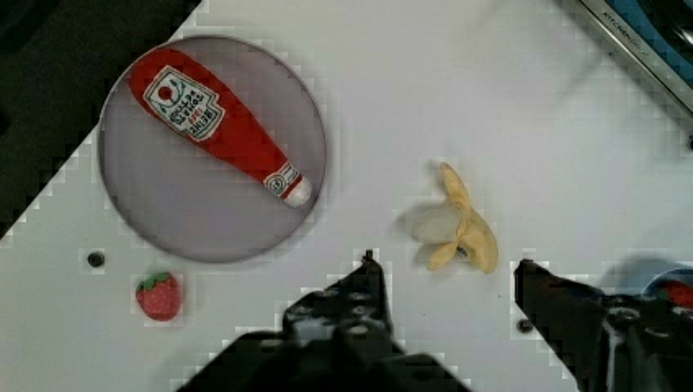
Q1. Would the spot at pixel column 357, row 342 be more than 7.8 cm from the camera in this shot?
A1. Yes.

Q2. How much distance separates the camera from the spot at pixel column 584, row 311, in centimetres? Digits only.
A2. 13.4

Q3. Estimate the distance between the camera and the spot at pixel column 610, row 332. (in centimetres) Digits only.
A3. 12.0

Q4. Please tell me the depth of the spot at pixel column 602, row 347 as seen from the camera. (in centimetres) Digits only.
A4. 12.4

